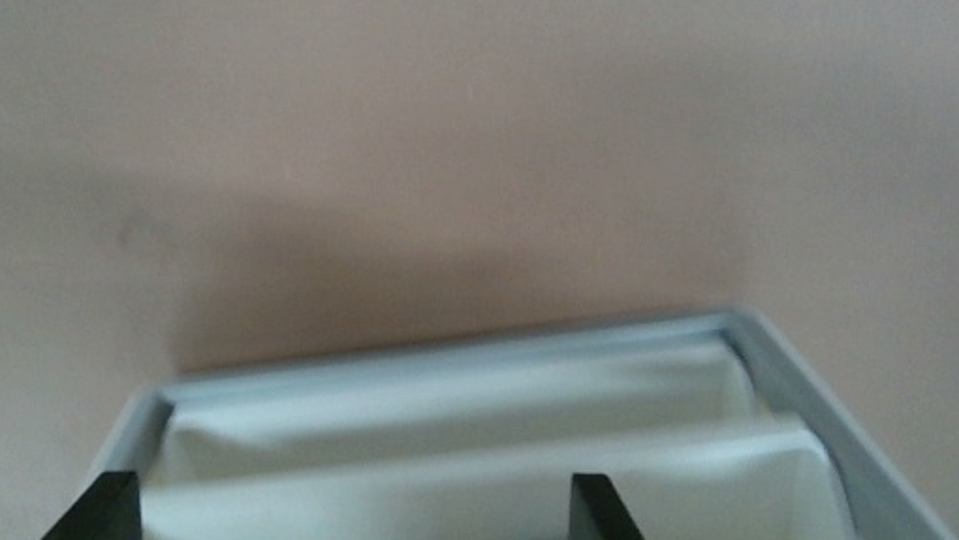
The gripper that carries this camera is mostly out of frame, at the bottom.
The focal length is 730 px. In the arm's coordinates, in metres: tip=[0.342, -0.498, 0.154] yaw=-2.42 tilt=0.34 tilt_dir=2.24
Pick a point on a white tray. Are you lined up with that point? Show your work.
White tray: pixel (771, 428)
Spot straight below the gripper: (383, 228)
Error right in the picture ≈ 0.140 m
Error up in the picture ≈ -0.045 m
Picture right, in the arm's axes = (cos(yaw), sin(yaw)) = (cos(-2.42), sin(-2.42)) = (-0.751, -0.661)
Picture up, in the arm's axes = (-sin(yaw), cos(yaw)) = (0.661, -0.751)
Move = error right * picture right + error up * picture up = 0.140 * (-0.751, -0.661) + (-0.045) * (0.661, -0.751) = (-0.135, -0.059) m
Goal = tip + move = (0.342, -0.498) + (-0.135, -0.059) = (0.207, -0.557) m
Distance to move = sqrt((-0.135)^2 + (-0.059)^2) = 0.147 m
Lined up (within 0.02 m)? 0.147 >= 0.02, so no
